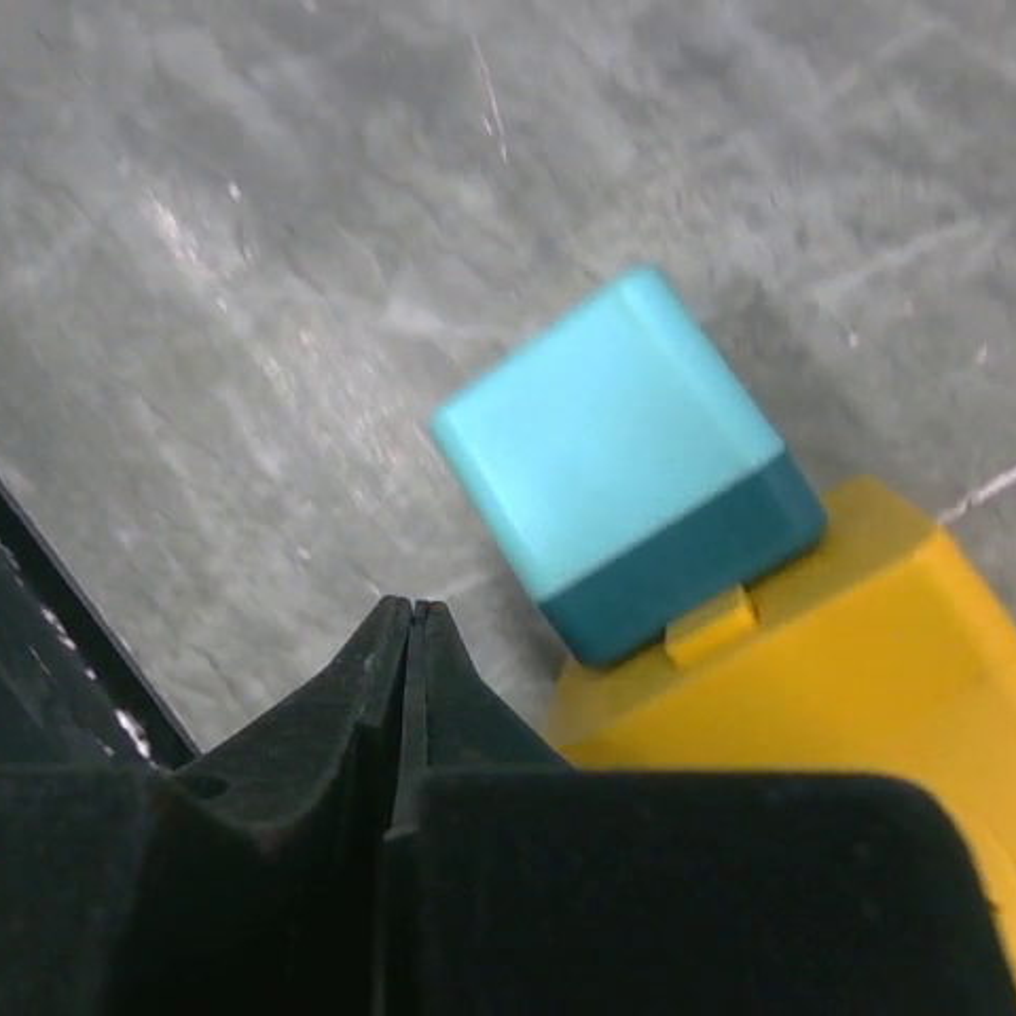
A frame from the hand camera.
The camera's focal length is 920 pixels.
Q: Determine the physical width of the blue cube at x=612, y=449. Use cm.
A: 3.9
Q: Tell me the distance from the camera to the blue cube at x=612, y=449. Use cm.
A: 12.4
